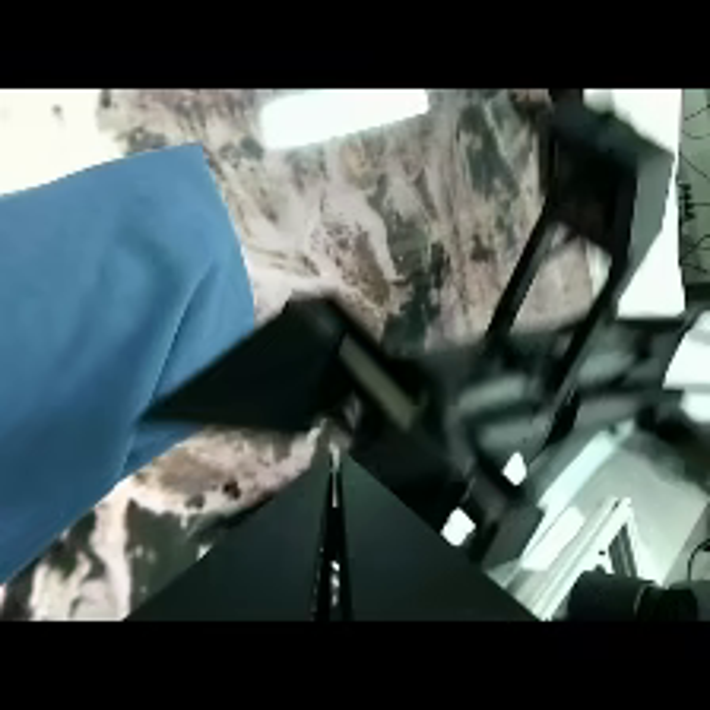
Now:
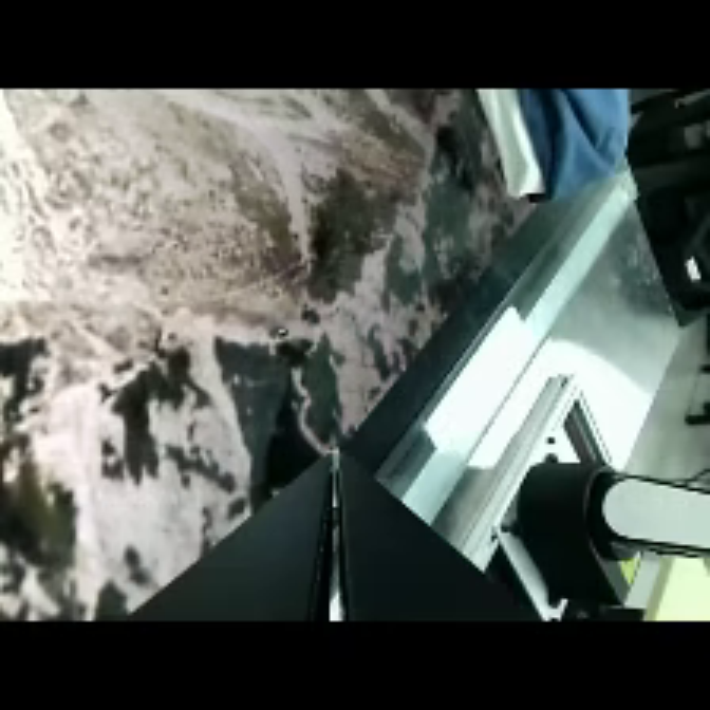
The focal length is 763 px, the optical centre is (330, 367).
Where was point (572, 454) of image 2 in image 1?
[612, 575]
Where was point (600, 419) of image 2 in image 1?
[639, 550]
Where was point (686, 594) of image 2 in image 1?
out of view
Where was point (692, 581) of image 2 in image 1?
out of view
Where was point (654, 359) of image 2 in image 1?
[689, 508]
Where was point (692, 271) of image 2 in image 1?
out of view
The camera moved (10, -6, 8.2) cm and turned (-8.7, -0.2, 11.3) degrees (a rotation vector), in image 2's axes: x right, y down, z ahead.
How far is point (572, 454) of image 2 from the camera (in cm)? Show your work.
Match in image 1: (612, 575)
Lens distortion: small
Corrected for the turn = (612, 575) rotated by (8.7, 0.2, -11.3) degrees = (632, 398)
Disparity in x = 632 - 572 = 60 px
Pixels from centre = 632 - 330 = 302 px
Depth = (focal length * move right - pixels from centre * move ahead) / disparity = (763 * 10 - 302 * 8.2) / 60 = (7630 - 2476.4) / 60 = 5153.6 / 60 = 85.9 cm
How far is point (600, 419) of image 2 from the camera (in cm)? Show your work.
Match in image 1: (639, 550)
Lens distortion: small
Corrected for the turn = (639, 550) rotated by (8.7, 0.2, -11.3) degrees = (655, 369)
Disparity in x = 655 - 600 = 55 px
Pixels from centre = 655 - 330 = 325 px
Depth = (focal length * move right - pixels from centre * move ahead) / disparity = (763 * 10 - 325 * 8.2) / 55 = (7630 - 2665) / 55 = 4965 / 55 = 90.3 cm
